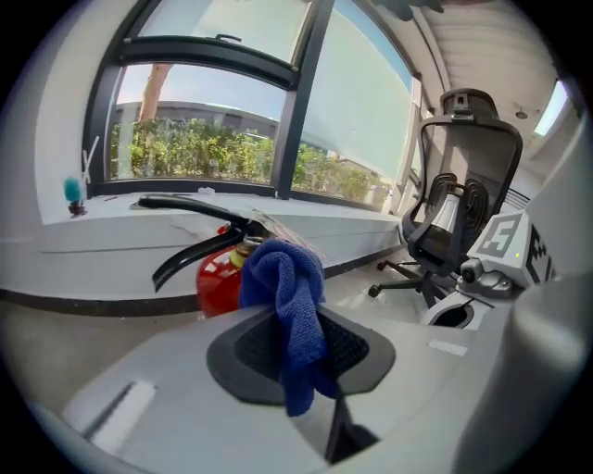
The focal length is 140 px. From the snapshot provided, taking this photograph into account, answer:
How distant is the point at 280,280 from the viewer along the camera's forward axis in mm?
87

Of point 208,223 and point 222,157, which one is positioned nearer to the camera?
point 208,223

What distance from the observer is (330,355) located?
71mm

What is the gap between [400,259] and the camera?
1300 mm

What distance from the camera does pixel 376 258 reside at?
3.804 ft

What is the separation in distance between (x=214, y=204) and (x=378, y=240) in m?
1.118

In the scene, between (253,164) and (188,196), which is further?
(253,164)

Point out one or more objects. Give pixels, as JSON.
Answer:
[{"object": "extinguisher", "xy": [215, 279]}]

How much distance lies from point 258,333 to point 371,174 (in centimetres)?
150.7

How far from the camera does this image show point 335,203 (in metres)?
1.009

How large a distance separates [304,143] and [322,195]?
357mm

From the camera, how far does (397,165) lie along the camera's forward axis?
1.411 meters

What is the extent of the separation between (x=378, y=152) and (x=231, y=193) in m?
1.373

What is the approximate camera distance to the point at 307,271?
0.302 feet

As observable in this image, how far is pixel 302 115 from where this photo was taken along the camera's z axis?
56.5 cm

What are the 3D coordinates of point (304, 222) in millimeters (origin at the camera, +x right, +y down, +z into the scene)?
(36, -50, 534)

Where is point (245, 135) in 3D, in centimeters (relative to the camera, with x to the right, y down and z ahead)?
(-24.9, -50.2, 59.0)

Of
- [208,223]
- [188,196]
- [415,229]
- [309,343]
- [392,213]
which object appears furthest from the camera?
[392,213]
